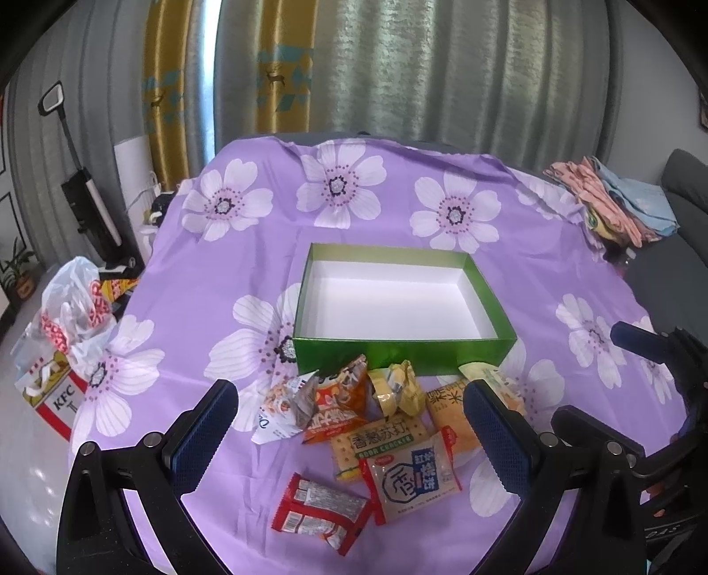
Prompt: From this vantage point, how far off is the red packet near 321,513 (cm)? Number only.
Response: 18.3

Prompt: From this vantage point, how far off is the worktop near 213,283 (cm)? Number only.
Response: 42.5

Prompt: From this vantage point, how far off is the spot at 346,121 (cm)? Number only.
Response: 86.1

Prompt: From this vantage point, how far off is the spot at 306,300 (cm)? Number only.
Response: 37.0

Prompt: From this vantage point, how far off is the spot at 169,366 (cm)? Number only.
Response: 29.8

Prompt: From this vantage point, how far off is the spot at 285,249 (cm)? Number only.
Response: 51.9

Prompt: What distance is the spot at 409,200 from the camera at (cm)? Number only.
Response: 61.4

